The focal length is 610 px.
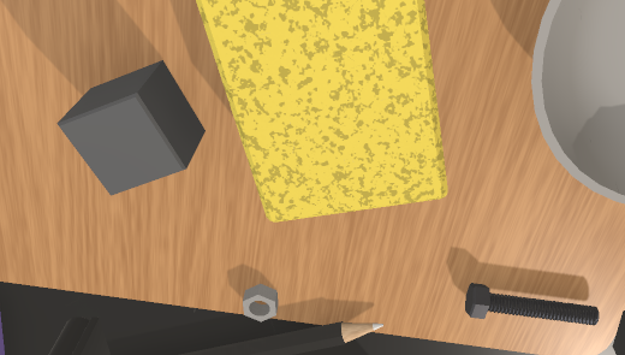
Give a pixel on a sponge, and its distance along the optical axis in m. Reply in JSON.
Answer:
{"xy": [321, 51], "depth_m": 0.168}

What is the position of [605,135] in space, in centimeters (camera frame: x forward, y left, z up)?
(19.4, -9.7, 1.4)

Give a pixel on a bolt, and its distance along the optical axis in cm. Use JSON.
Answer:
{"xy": [525, 306], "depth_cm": 23.6}

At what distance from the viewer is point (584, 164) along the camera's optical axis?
189mm

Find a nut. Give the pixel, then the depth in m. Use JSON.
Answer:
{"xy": [257, 308], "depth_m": 0.255}

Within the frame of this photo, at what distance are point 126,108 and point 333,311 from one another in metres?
0.121

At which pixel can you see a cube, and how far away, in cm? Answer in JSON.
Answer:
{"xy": [134, 129], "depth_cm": 18.7}

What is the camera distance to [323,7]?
16.2 cm

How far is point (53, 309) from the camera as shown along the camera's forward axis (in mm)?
267

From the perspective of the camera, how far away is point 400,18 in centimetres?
16.1

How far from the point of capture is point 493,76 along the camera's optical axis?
0.196 m

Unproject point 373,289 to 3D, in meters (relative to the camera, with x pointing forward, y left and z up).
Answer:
(0.248, -0.025, -0.046)

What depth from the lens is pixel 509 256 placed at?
234 mm

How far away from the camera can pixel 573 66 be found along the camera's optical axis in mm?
184

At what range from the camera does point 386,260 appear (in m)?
0.240
